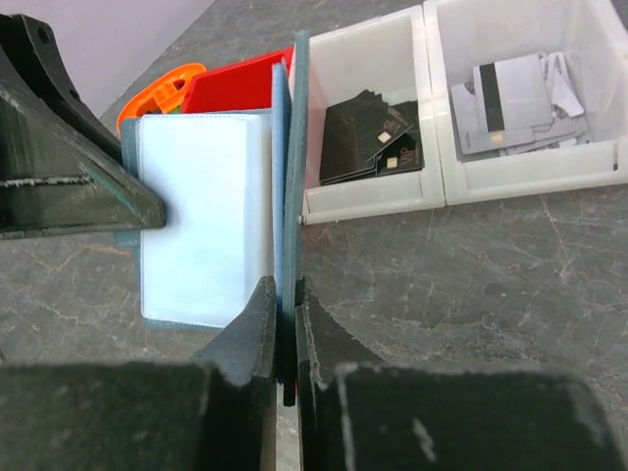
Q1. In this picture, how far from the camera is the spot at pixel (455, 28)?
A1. The depth is 14.9 inches.

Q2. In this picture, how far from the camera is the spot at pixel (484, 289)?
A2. The depth is 11.8 inches.

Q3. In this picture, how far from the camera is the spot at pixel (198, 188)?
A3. The depth is 7.4 inches.

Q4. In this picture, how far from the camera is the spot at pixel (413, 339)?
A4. The depth is 11.8 inches.

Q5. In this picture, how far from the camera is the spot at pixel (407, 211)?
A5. The depth is 14.0 inches.

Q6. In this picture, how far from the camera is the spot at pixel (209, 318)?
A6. The depth is 7.6 inches.

